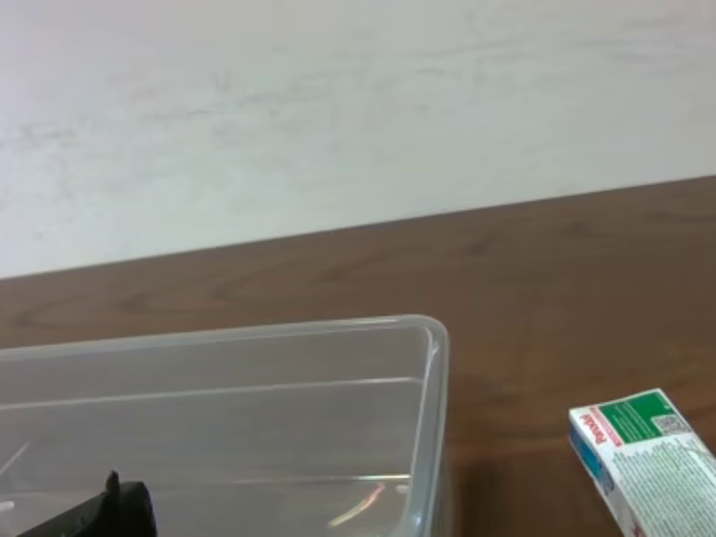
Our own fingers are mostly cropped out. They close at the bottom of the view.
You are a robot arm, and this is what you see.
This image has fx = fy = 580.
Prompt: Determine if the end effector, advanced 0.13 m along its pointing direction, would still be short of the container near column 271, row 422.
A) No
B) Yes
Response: B

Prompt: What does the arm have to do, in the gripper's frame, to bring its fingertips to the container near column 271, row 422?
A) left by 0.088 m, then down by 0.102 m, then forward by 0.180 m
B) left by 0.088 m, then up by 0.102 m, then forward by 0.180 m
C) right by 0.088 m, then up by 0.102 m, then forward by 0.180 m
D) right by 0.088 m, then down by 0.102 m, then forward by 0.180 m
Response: A

